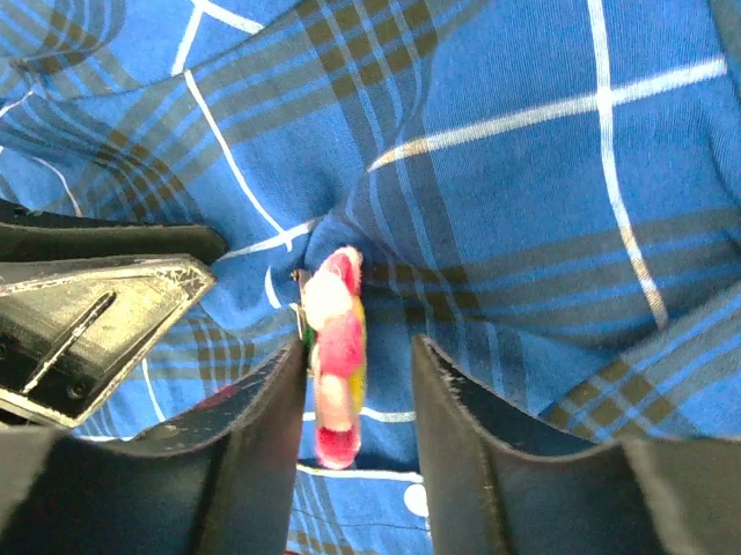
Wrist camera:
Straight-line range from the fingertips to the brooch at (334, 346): 1.7cm.
